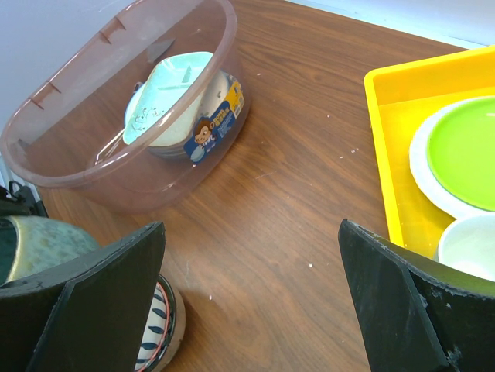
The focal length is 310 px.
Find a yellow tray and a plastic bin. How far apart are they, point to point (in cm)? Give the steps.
Yellow tray: pixel (407, 92), depth ≈ 43.9 cm
Plastic bin: pixel (63, 141), depth ≈ 55.7 cm
Offset across the image ≈ 58.0 cm
Depth offset = 55.7 − 43.9 = 11.8 cm
Distance = √(offset across the image² + depth offset²) = √(58.0² + 11.8²) = 59.2 cm
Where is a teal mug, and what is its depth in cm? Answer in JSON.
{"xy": [36, 244], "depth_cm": 22.2}
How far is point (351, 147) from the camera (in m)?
0.451
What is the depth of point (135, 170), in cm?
40.2
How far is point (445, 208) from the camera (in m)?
0.328
